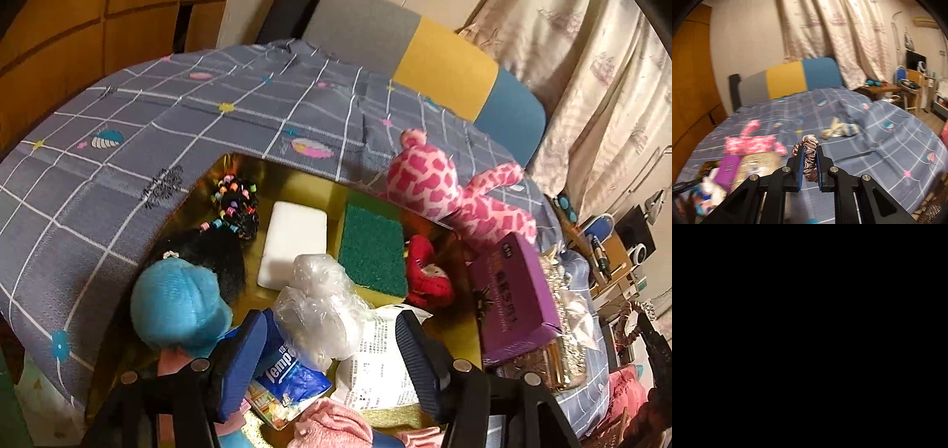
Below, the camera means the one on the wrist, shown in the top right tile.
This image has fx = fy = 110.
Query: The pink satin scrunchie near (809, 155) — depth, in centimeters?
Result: 11.2 centimetres.
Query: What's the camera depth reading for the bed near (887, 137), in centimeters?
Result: 34.4 centimetres.
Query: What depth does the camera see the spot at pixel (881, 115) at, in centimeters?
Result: 46.5 centimetres.
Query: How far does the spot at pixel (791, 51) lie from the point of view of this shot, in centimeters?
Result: 101.2 centimetres.
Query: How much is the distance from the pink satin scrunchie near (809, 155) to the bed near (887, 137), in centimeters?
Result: 39.9 centimetres.
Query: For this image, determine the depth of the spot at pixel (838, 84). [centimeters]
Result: 102.0 centimetres.
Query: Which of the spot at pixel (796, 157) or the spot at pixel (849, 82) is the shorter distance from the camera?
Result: The spot at pixel (796, 157).
